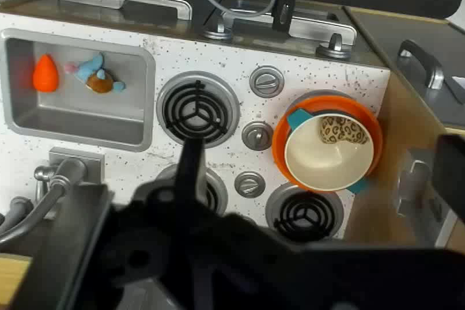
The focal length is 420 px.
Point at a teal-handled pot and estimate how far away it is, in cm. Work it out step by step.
Location: (328, 172)
Edges: (285, 148), (373, 153)
Span in pixels = √((373 - 285)² + (153 - 148)²) = 88 px
Real span ≈ 12.7 cm
Distance from the camera = focal length × real span / span in pixels = 420 × 12.7 / 88 = 60.6 cm
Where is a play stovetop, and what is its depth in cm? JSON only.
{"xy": [234, 160], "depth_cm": 71.8}
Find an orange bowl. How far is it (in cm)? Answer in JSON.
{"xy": [279, 148], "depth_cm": 63.3}
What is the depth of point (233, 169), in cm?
72.4
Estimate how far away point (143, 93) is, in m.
0.75
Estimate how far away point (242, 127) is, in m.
0.69
